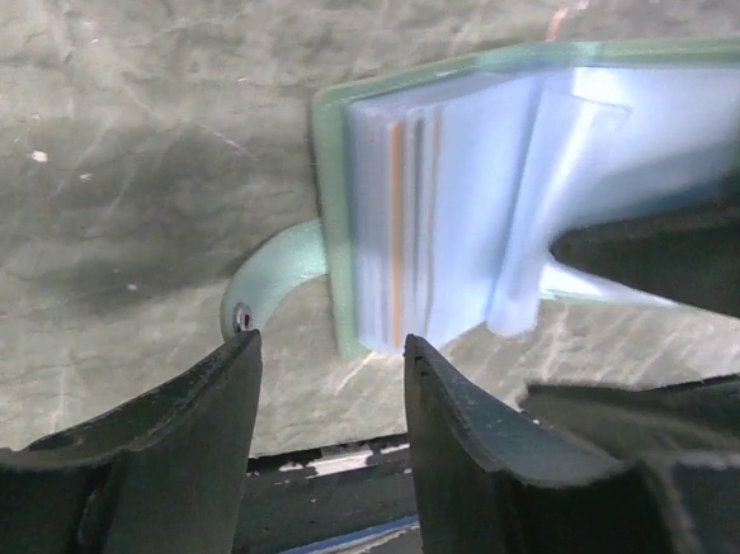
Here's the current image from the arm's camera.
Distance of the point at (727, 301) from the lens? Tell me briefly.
It's about 187 mm away.
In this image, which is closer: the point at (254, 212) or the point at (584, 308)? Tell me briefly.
the point at (254, 212)
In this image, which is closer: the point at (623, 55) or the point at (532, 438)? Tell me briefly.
The nearer one is the point at (532, 438).
